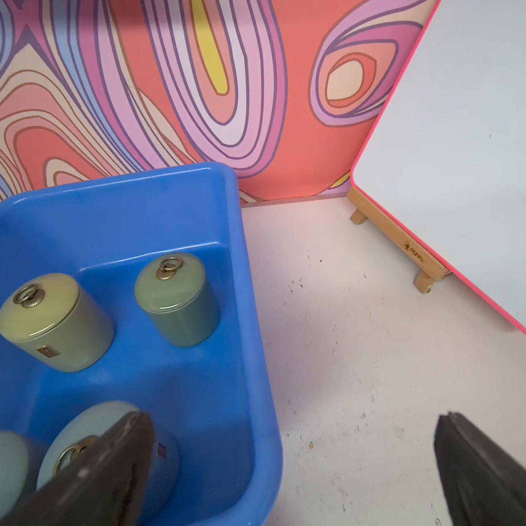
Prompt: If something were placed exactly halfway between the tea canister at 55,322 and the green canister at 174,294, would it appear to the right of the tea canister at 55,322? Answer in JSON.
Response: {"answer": "yes"}

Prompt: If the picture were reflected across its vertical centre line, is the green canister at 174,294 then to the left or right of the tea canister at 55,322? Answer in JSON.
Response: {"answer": "left"}

